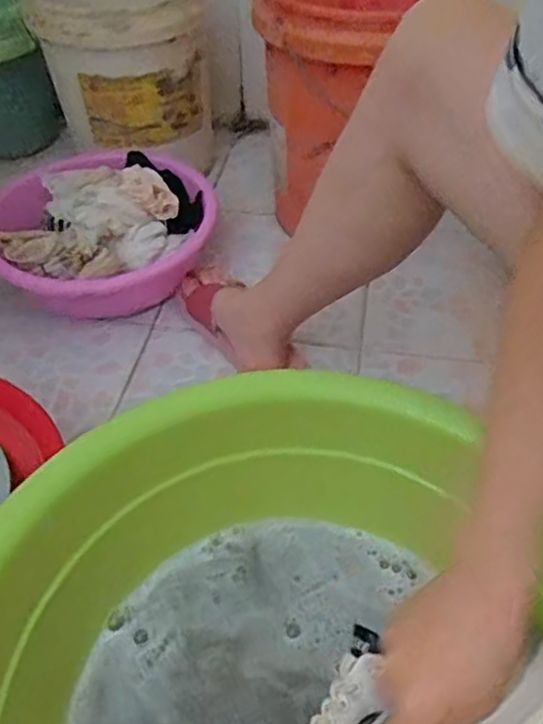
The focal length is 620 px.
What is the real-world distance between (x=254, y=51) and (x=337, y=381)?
0.900m

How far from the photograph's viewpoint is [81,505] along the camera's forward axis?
510mm

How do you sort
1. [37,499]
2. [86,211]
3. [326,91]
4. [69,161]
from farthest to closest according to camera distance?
[69,161], [86,211], [326,91], [37,499]

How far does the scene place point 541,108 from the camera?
29.7 cm

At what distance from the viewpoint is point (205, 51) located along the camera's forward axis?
40.11 inches

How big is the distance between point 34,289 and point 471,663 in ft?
2.211

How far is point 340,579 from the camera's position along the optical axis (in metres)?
0.595

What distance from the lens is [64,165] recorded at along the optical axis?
0.989 m

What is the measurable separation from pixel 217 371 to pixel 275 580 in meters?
0.324

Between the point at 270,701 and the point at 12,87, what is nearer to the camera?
the point at 270,701

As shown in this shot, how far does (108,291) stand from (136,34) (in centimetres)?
38.5

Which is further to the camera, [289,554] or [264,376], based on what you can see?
[289,554]

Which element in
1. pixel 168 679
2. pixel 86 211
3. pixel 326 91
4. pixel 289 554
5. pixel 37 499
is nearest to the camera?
pixel 37 499

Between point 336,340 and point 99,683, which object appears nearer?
point 99,683

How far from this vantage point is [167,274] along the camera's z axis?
0.878 metres

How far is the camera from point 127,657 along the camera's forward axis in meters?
0.545

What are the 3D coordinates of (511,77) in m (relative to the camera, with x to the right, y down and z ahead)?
(0.120, -0.143, 0.306)

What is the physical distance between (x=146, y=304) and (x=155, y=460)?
1.312 feet

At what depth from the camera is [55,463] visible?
0.496 meters

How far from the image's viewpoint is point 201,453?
563 millimetres

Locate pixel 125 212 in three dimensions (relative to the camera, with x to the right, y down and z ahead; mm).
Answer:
(-207, -211, 880)

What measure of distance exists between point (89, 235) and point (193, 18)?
16.03 inches

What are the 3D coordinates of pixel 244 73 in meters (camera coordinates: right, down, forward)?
(-0.052, -0.560, 1.194)
